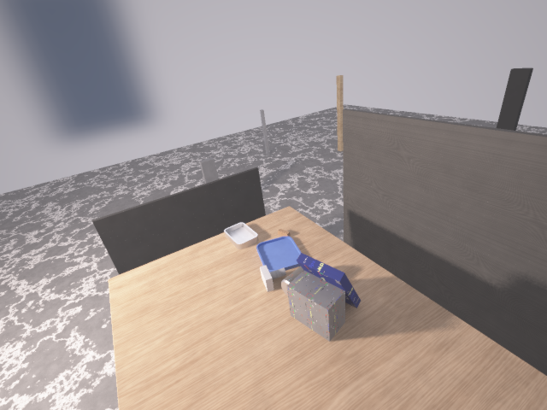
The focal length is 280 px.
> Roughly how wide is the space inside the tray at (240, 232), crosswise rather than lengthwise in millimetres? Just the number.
85
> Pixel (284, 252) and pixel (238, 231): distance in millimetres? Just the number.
255
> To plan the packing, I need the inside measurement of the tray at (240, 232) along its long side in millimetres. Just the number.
136
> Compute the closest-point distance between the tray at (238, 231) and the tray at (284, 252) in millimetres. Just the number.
30
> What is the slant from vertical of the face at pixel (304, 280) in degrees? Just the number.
90
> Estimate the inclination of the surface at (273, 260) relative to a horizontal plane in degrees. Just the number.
0
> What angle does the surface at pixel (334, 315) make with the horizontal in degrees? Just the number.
90
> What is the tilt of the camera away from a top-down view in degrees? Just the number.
62
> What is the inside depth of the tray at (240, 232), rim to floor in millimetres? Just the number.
20
